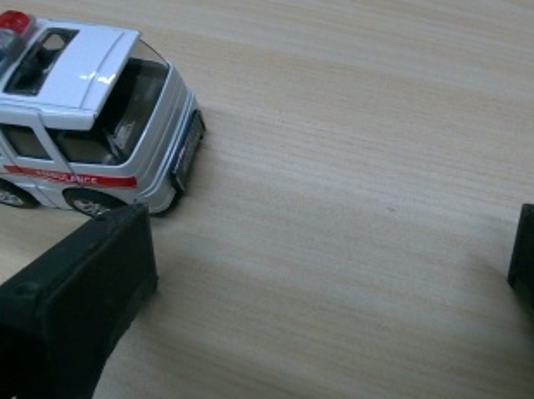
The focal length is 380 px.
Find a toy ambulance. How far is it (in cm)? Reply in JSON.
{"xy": [76, 126], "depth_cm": 7.6}
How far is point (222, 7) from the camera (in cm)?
15.0
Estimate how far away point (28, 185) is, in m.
0.097
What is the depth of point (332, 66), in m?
0.134
